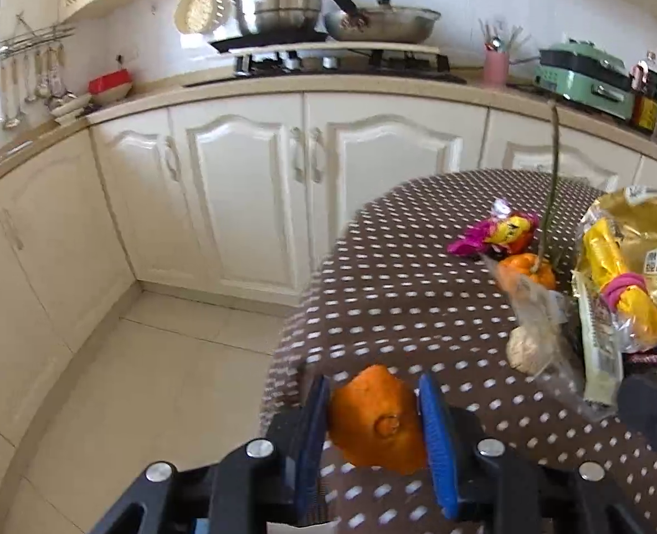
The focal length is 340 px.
Distance of the orange peel located at (375, 426) from the lens?
99 mm
I'd like the distance from the camera to the small orange fruit located at (528, 271).
201 mm
camera to the table located at (398, 293) distance pls
207 mm
